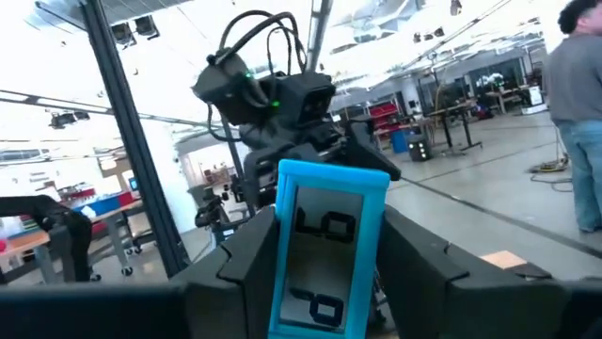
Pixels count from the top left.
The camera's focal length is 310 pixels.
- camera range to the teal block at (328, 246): 4 in
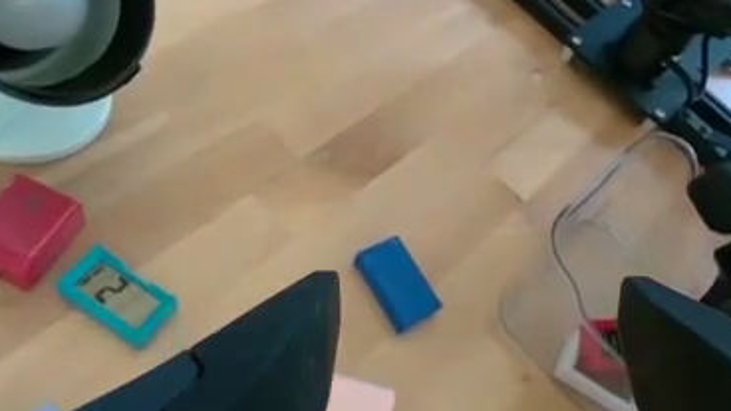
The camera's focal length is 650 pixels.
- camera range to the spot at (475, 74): 23 in
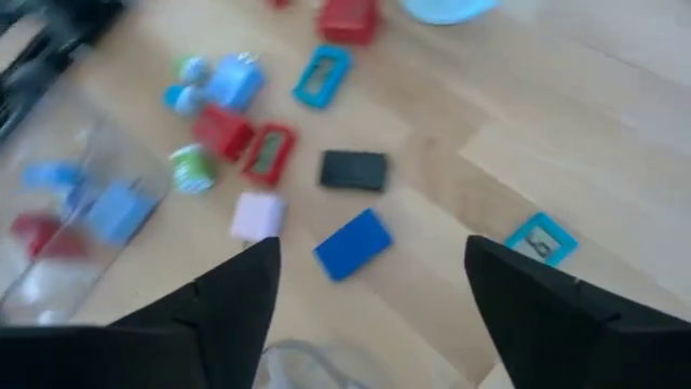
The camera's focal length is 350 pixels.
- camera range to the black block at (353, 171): 13 in
